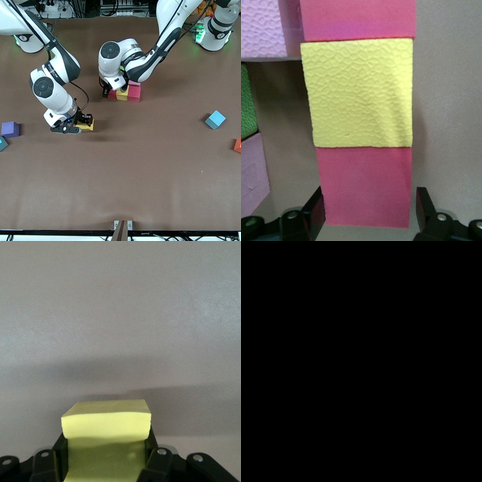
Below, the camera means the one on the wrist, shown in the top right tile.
What's the grasp width for the yellow block at (358, 93)? [inches] Number only.
Answer: 2.3
Can you tell how far the yellow block at (358, 93) is from the camera? [inches] Number only.
Answer: 4.4
Teleop here, how wide is the red block at (365, 186) so I can set the jaws? [inches] Number only.
Answer: 2.3
